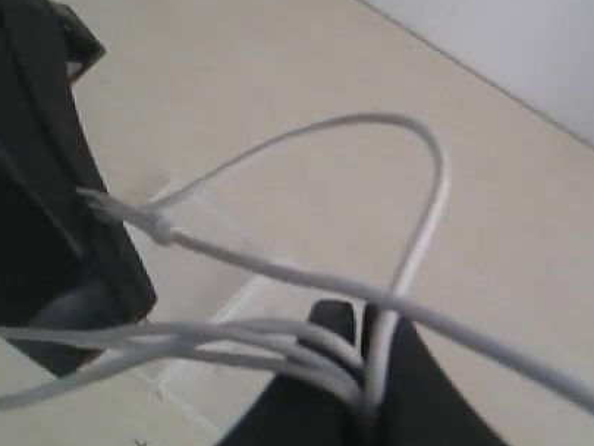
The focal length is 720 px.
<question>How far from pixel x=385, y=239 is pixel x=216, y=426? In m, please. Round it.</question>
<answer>0.16 m</answer>
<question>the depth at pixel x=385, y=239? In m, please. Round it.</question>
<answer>0.50 m</answer>
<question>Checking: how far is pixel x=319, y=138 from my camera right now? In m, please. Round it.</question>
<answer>0.55 m</answer>
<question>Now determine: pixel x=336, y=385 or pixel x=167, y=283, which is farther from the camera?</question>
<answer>pixel x=167, y=283</answer>
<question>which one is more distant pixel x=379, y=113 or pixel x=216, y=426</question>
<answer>pixel x=379, y=113</answer>
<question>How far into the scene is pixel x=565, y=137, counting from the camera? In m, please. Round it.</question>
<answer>0.56 m</answer>
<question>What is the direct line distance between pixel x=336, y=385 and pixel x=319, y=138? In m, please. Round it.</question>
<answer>0.46 m</answer>
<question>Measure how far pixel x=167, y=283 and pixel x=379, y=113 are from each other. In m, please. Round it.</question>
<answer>0.21 m</answer>
